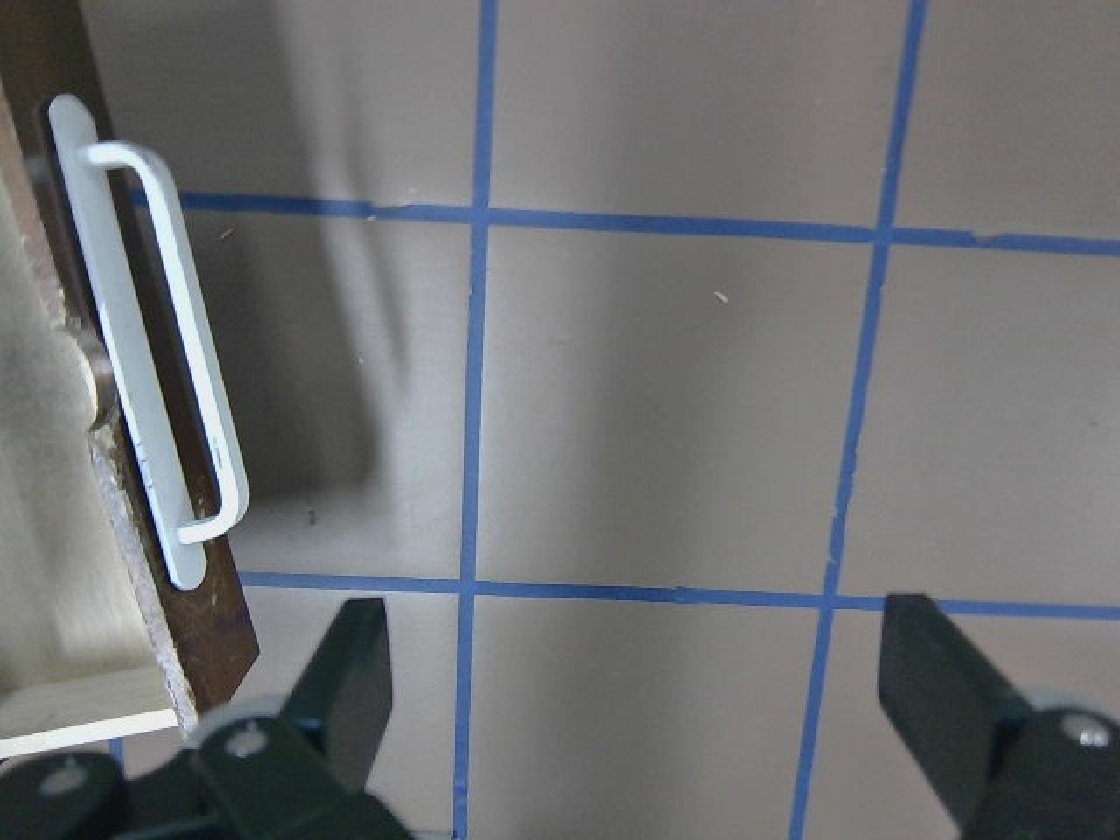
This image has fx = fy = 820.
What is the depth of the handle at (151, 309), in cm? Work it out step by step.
Physical span ≈ 16.5 cm
Endpoints: (109, 143), (210, 538)
Span in the image = √((210 − 109)² + (538 − 143)²) = 408 px
Depth = focal length × physical span ÷ span in the image = 820 × 16.5 ÷ 408 = 33.2 cm
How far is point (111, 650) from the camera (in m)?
0.415
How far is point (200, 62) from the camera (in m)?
0.459
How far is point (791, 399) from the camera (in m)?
0.509
